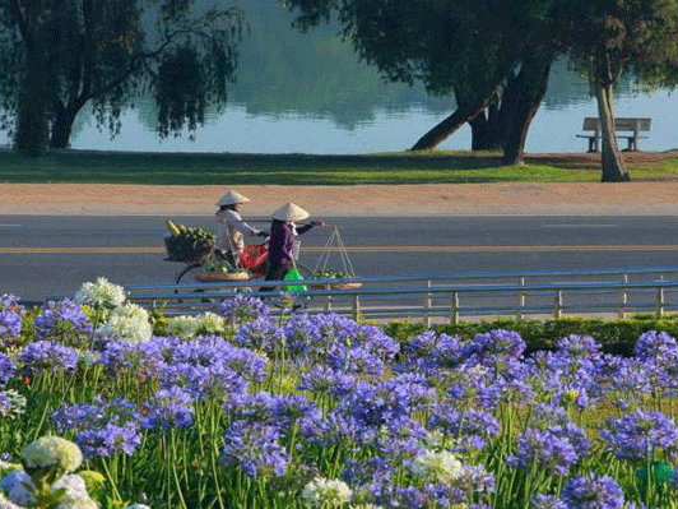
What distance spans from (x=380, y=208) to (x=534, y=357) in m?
41.2

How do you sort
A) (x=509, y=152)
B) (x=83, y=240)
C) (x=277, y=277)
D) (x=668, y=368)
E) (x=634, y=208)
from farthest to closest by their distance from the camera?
(x=509, y=152), (x=634, y=208), (x=83, y=240), (x=277, y=277), (x=668, y=368)

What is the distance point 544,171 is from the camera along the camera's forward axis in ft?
243

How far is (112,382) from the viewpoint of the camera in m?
19.6

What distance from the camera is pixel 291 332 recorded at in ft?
60.9

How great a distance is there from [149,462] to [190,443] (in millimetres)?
404

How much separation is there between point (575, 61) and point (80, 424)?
57.3m

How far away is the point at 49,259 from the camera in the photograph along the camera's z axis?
1852 inches

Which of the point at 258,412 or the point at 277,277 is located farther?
the point at 277,277

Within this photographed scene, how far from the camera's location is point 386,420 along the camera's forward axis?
14497 mm

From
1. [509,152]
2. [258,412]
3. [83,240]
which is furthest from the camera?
[509,152]

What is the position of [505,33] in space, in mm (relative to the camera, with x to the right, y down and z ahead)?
(3639, -4825, 70448)

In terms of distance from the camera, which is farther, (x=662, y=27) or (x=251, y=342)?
(x=662, y=27)

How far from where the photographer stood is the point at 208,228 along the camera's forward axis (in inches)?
2084

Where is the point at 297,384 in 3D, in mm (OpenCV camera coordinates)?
(-235, 736, 18237)

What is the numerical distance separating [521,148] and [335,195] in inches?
687

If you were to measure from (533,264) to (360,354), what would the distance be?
30.6 m

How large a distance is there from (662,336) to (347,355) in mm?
1962

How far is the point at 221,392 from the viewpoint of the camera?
593 inches

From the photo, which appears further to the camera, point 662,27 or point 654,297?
point 662,27

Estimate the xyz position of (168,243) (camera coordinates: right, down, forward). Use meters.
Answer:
(-1.99, -0.13, 37.72)

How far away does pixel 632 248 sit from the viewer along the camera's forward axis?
51.0 metres

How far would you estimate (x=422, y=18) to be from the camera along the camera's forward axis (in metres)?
75.9
